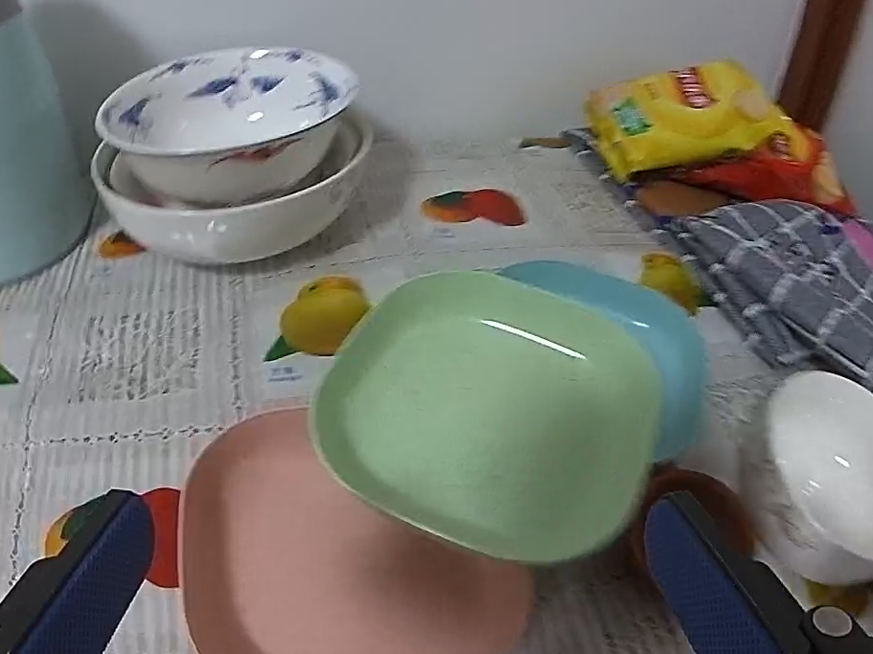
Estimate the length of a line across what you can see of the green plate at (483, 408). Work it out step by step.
Physical size ≈ 14.6 cm
Opposite edges: (338, 351), (645, 474)
Size in the image = √((645 - 338)² + (474 - 351)²) = 331 px
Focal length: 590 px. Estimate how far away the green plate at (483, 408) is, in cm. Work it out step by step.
Distance = focal length · physical size / size in the image = 590 · 14.6 / 331 = 26.0 cm
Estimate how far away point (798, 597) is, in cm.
23.9
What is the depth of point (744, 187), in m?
0.480
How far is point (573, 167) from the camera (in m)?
0.525
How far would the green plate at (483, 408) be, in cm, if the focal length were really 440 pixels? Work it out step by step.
Distance = focal length · physical size / size in the image = 440 · 14.6 / 331 = 19.4 cm
